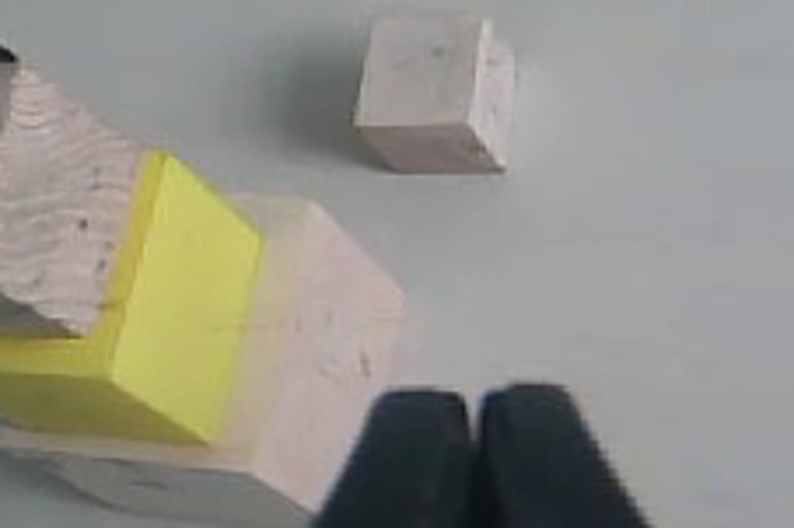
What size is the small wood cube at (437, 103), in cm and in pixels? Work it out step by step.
True size: about 5.0 cm
Edges: (437, 15), (437, 169)
Size in pixels = 169 - 15 = 154 px
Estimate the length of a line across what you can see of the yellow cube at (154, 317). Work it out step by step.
True size: about 8.0 cm
Edges: (13, 425), (258, 239)
Size in pixels = sqrt((258 - 13)^2 + (425 - 239)^2) = 308 px
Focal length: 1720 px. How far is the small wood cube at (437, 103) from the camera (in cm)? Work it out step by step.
Depth = focal length * true size / size in pixels = 1720 * 5.0 / 154 = 55.8 cm
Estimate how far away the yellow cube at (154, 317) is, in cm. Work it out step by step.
Depth = focal length * true size / size in pixels = 1720 * 8.0 / 308 = 44.7 cm
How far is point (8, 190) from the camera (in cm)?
38.5
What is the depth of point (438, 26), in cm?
55.0
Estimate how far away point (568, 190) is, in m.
0.551
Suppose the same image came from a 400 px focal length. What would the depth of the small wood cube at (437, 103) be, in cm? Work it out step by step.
Depth = focal length * true size / size in pixels = 400 * 5.0 / 154 = 13.0 cm
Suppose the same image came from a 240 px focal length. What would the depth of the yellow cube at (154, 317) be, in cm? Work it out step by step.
Depth = focal length * true size / size in pixels = 240 * 8.0 / 308 = 6.2 cm
